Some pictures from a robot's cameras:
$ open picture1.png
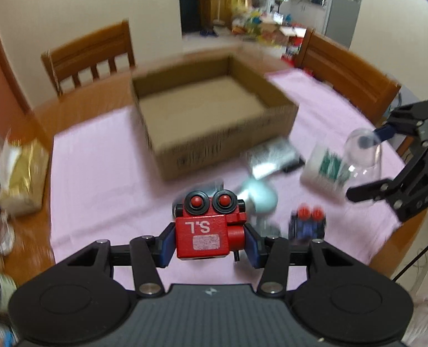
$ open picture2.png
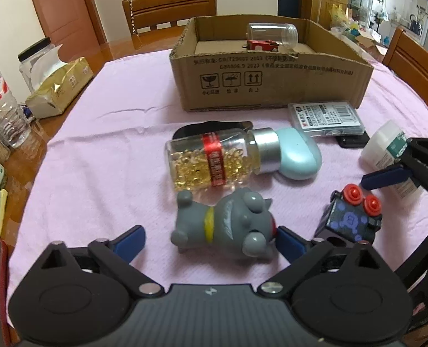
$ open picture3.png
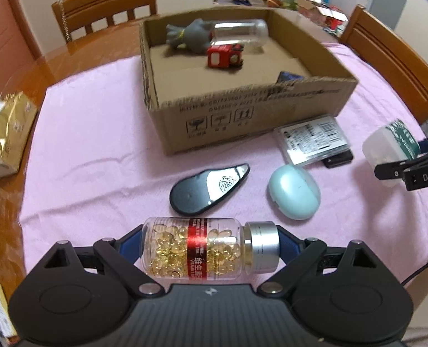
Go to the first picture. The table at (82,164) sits 13.4 inches from the camera.
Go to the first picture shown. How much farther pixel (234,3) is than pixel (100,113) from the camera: 93.7 inches.
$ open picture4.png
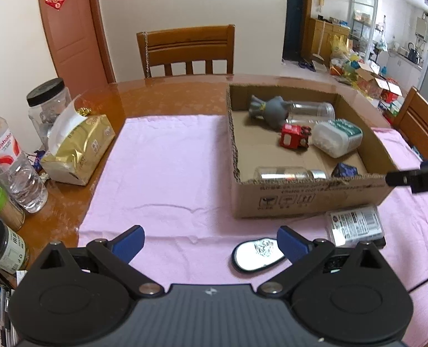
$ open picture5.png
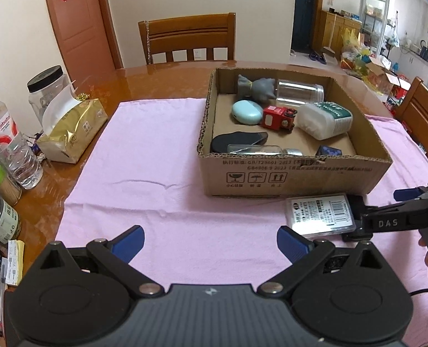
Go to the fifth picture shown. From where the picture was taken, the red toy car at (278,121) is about 12.1 inches away.
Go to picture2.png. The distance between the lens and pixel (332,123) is 8.1 inches.
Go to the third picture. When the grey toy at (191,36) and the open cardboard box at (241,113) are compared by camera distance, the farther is the grey toy.
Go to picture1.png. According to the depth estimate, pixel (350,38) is 57.7 inches from the camera.
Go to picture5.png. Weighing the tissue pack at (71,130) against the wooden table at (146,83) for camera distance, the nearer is the tissue pack.
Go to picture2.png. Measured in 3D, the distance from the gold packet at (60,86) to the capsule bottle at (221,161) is 13.7 inches.
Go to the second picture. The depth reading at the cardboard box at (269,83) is 8.6 inches.
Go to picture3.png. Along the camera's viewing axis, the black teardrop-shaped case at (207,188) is 7.9 inches out.
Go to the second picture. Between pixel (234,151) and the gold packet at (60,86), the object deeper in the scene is the gold packet at (60,86).
